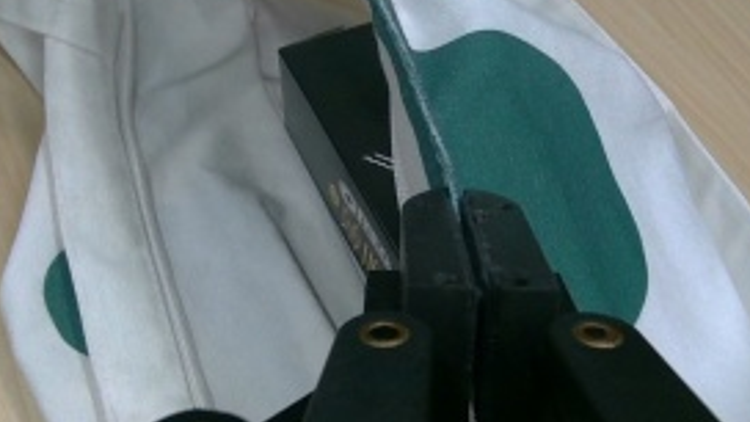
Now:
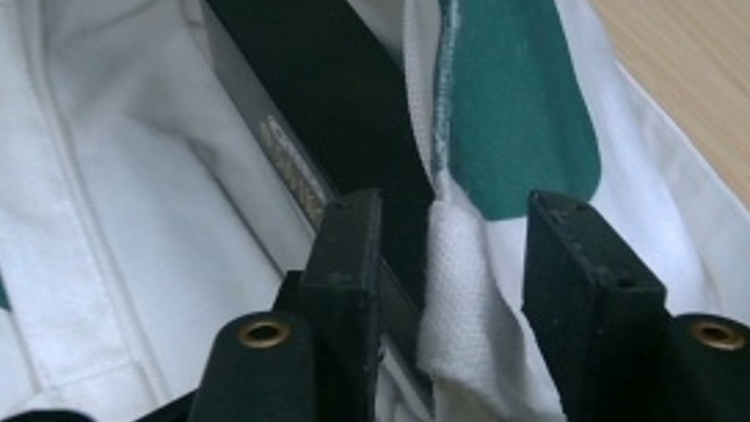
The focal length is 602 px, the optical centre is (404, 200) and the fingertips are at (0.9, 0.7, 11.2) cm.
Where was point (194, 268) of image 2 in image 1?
[258, 325]
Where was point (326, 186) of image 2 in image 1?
[392, 254]
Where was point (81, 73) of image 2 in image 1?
[163, 122]
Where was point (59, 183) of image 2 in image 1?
[137, 228]
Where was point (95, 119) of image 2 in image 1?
[172, 169]
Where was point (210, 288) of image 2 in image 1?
[272, 346]
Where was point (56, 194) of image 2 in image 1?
[135, 239]
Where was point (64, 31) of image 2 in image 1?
[151, 82]
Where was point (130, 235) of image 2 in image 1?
[200, 287]
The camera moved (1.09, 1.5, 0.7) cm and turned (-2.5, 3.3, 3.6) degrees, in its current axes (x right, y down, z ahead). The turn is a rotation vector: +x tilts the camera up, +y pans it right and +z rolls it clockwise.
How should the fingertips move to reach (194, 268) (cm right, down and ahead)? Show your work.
Match in image 1: (258, 325)
Lens distortion: small
With the camera's turn undone = (258, 325) rotated by (2.5, -3.3, -3.6) degrees = (230, 310)
Parallax in y = 310 - 268 = 42 px
Pixels from centre = 310 - 200 = 110 px
Depth = (focal length * move down - pixels from centre * move ahead) / parallax = (602 * 1.5 - 110 * 0.7) / 42 = (903 - 77) / 42 = 826 / 42 = 19.7 cm
Right of the camera = (x - centre x) * depth / focal length = (194 - 404) * 19.7 / 602 = -6.9 cm
Down from the camera = (y - centre y) * depth / focal length = (268 - 200) * 19.7 / 602 = 2.2 cm
From the fingertips = (right, down, depth) - fingertips = (-6.9, 2.2, 19.7) - (0.9, 0.7, 11.2) = (-7.8, 1.5, 8.5) cm
Would closing now pinch that exact spot? no
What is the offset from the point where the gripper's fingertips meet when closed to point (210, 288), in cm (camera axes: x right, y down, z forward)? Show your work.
Match in image 1: (272, 346)
Lens distortion: small
With the camera's turn undone = (272, 346) rotated by (2.5, -3.3, -3.6) degrees = (245, 329)
Parallax in y = 329 - 288 = 41 px
Pixels from centre = 329 - 200 = 129 px
Depth = (focal length * move down - pixels from centre * move ahead) / parallax = (602 * 1.5 - 129 * 0.7) / 41 = (903 - 90.3) / 41 = 812.7 / 41 = 19.8 cm
Right of the camera = (x - centre x) * depth / focal length = (210 - 404) * 19.8 / 602 = -6.4 cm
Down from the camera = (y - centre y) * depth / focal length = (288 - 200) * 19.8 / 602 = 2.9 cm
From the fingertips = (right, down, depth) - fingertips = (-6.4, 2.9, 19.8) - (0.9, 0.7, 11.2) = (-7.3, 2.2, 8.6) cm
Would closing now pinch that exact spot? no
